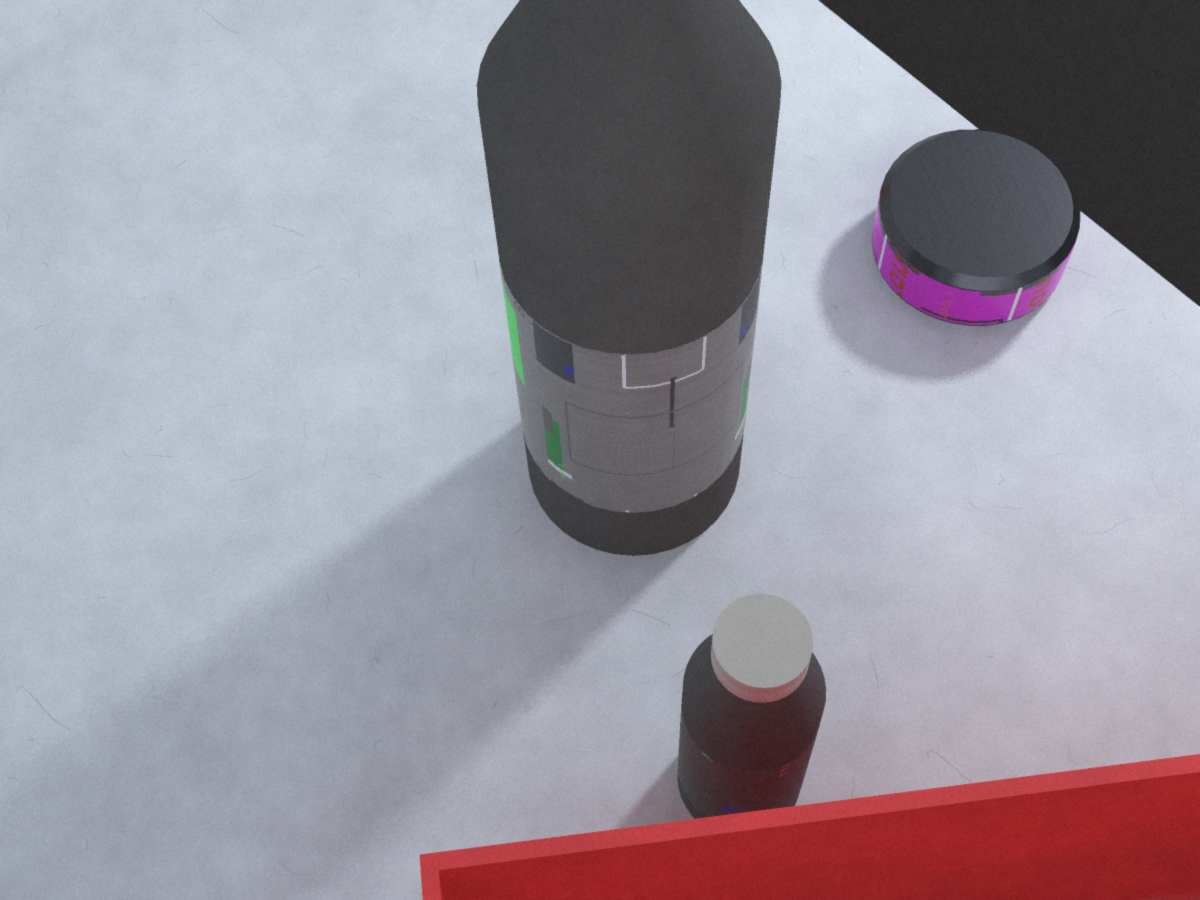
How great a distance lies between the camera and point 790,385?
27.04 inches

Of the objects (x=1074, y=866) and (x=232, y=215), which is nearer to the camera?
(x=1074, y=866)

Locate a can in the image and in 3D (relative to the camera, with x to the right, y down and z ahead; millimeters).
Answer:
(974, 227), at (157, -94, 680)

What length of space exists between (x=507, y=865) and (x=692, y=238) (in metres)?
0.182

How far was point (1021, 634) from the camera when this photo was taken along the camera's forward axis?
631 mm

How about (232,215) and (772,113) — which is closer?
(772,113)

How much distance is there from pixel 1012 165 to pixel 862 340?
9.9cm

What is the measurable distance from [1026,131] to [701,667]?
900mm

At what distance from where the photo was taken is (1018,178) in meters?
0.692

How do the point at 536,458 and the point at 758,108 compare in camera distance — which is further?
the point at 536,458

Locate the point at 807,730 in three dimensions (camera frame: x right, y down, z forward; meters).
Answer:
(0.066, 0.089, 0.511)

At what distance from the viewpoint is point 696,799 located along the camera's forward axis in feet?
1.895

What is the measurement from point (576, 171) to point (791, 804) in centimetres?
26.0

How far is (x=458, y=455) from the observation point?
675 mm

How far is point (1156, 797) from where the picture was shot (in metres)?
0.450

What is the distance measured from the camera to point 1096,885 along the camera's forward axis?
21.59 inches

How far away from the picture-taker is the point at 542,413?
0.577 m

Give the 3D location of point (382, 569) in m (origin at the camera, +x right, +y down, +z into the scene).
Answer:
(-0.088, 0.048, 0.651)
